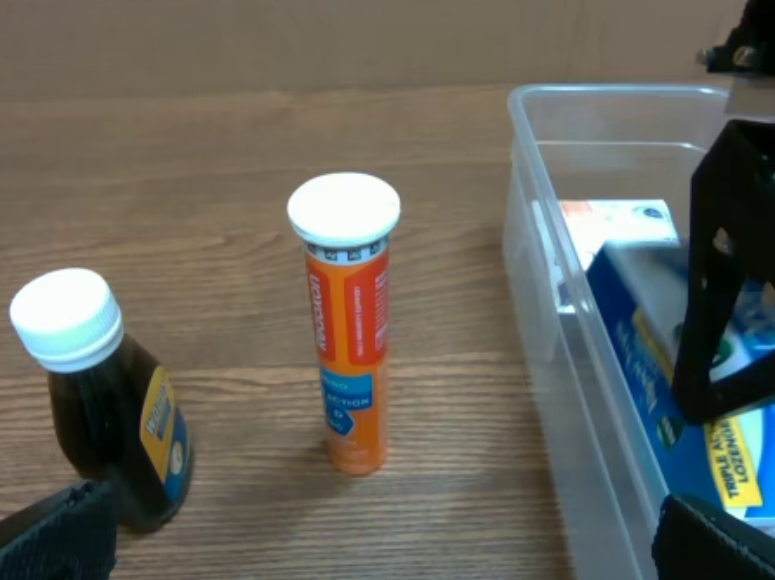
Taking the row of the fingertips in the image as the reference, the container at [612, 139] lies above it.
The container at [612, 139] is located 31.4 centimeters from the end effector's fingertips.
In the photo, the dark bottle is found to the left of the gripper.
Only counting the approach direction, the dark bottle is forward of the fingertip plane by 8.7 centimeters.
